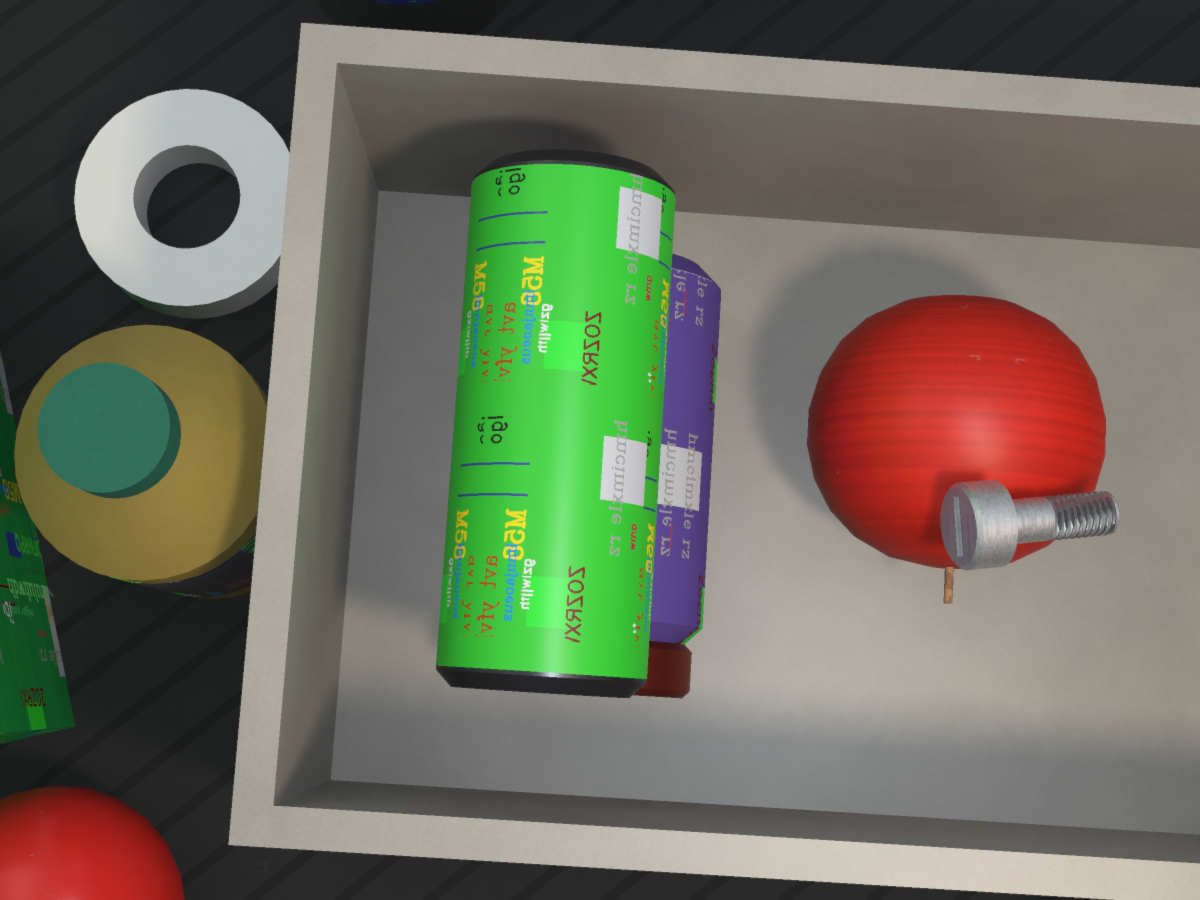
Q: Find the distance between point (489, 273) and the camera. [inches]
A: 17.8 inches
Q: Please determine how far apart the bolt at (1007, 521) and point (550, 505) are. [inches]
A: 4.6 inches
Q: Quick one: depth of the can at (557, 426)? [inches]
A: 17.3 inches
